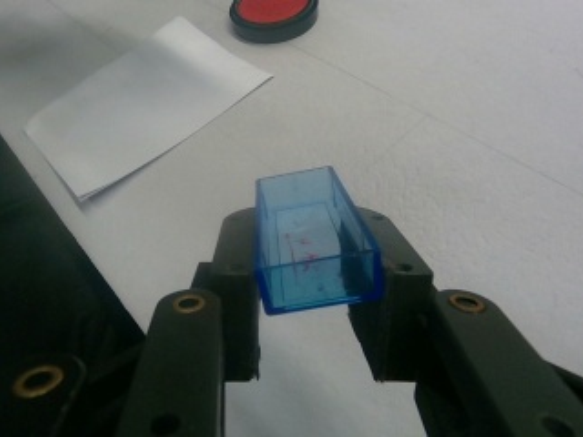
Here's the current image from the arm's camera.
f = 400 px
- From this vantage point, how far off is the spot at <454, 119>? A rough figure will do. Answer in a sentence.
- The spot at <454, 119> is at a depth of 24 centimeters.
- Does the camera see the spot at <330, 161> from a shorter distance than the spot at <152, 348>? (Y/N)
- N
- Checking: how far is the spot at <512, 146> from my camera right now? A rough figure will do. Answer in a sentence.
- The camera sees the spot at <512, 146> at a depth of 23 centimeters.
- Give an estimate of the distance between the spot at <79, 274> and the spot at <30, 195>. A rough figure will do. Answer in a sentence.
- Measured in 3D, the distance from the spot at <79, 274> to the spot at <30, 195> is 9 centimeters.
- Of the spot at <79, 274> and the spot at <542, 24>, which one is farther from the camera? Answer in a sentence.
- Between the spot at <79, 274> and the spot at <542, 24>, the one that lies farther from the camera is the spot at <542, 24>.
